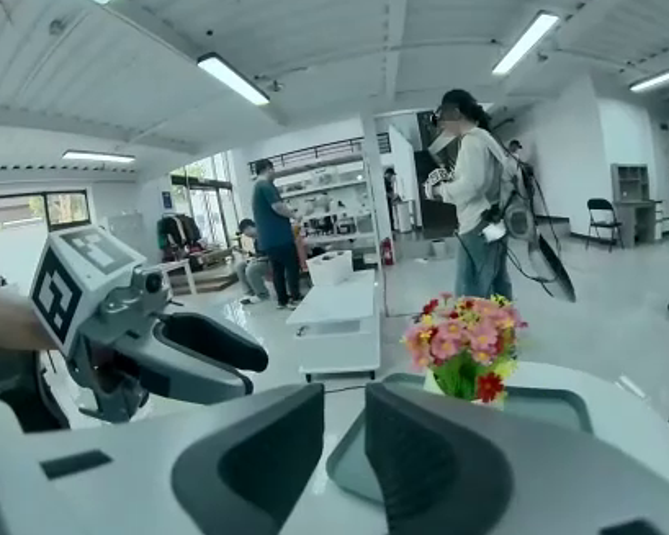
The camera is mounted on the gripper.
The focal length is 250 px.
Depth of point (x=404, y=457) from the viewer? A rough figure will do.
About 0.08 m.
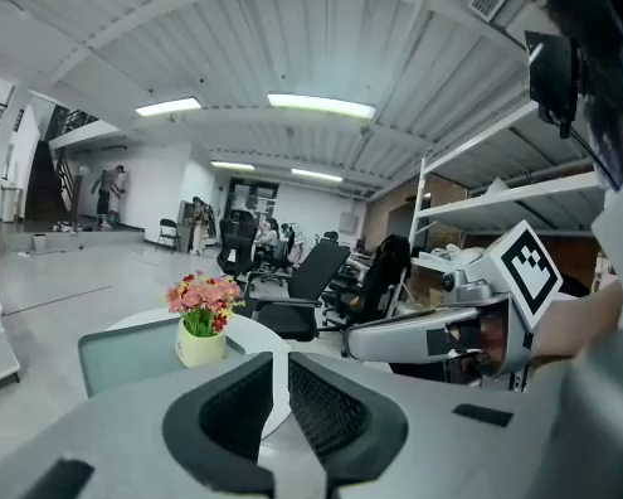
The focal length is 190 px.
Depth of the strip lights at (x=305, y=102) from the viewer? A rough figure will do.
About 1.90 m.
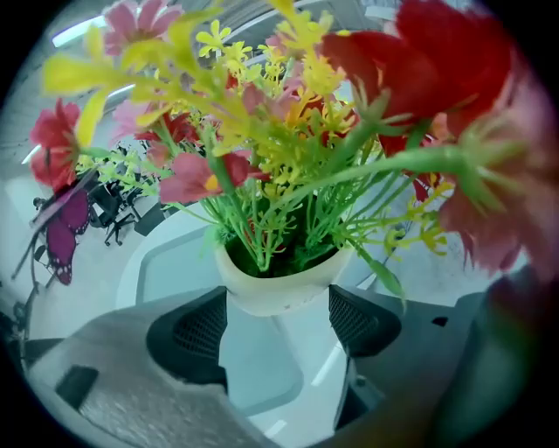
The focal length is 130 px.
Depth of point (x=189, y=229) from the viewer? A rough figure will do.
About 0.31 m.
